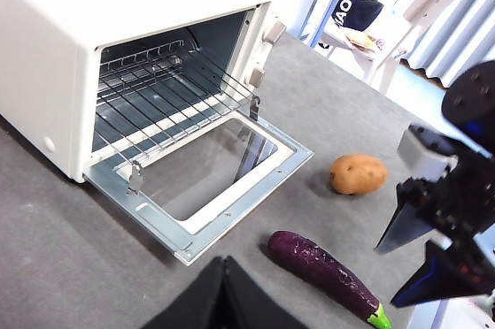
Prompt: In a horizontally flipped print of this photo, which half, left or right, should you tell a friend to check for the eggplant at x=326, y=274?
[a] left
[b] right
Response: a

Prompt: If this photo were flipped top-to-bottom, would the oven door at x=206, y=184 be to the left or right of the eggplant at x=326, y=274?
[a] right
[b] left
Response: b

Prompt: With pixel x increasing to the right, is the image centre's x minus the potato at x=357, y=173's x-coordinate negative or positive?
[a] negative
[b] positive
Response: a

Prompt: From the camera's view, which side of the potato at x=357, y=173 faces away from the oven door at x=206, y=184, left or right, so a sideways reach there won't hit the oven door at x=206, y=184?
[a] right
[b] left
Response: a

